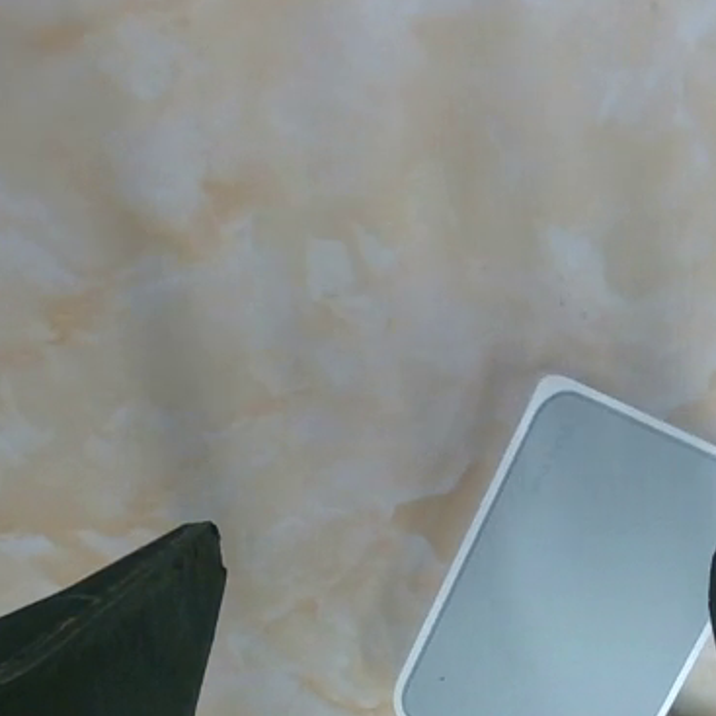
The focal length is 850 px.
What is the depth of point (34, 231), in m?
0.227
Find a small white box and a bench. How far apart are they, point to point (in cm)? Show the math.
Small white box: pixel (582, 590), depth: about 22.2 cm
Bench: pixel (6, 268), depth: about 22.9 cm
Gap in the image plane: about 17.9 cm
Depth gap = 22.9 - 22.2 = 0.7 cm
Total distance = sqrt(gap in the image plane^2 + depth gap^2) = sqrt(17.9^2 + 0.7^2) = 17.9 cm
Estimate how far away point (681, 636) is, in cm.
22.2
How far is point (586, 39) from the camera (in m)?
0.217
